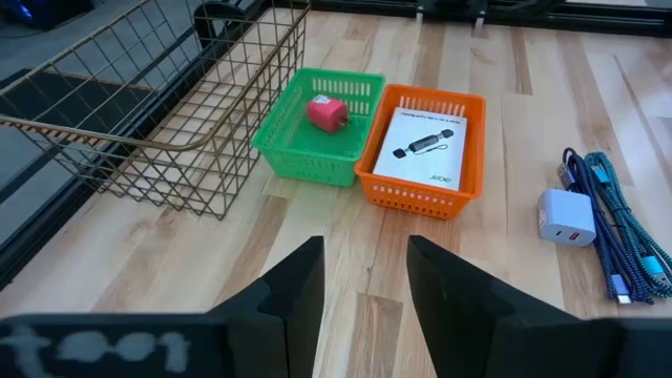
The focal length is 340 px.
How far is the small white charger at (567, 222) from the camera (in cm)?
32.7
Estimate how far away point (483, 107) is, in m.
0.373
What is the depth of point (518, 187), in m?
0.379
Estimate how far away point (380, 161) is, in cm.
35.6
